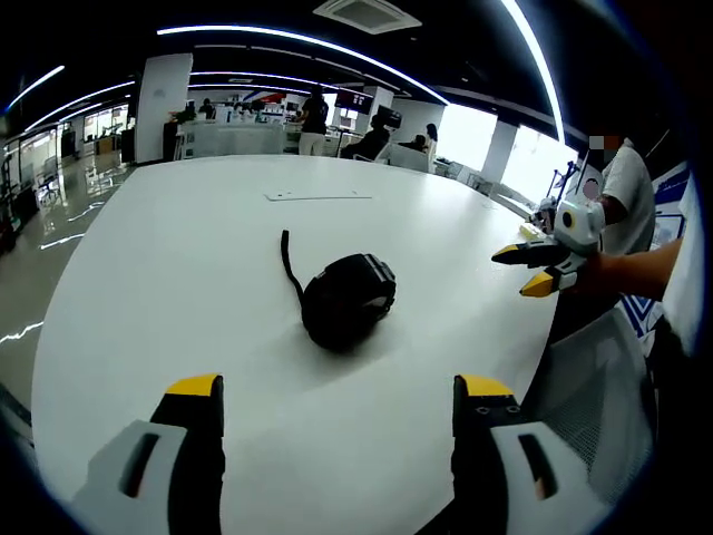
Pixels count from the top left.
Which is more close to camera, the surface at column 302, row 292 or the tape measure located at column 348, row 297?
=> In the depth comparison of the surface at column 302, row 292 and the tape measure located at column 348, row 297, the closer one is the tape measure located at column 348, row 297.
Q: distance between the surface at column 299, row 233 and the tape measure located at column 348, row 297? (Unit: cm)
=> The surface at column 299, row 233 and the tape measure located at column 348, row 297 sit about 23.7cm from each other.
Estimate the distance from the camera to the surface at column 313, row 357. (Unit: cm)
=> The range from the camera to the surface at column 313, row 357 is 21.0cm.
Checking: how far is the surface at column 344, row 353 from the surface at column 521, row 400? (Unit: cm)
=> The estimated distance from the surface at column 521, row 400 to the surface at column 344, row 353 is 22.9cm.
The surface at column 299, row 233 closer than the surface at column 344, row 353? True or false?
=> False.
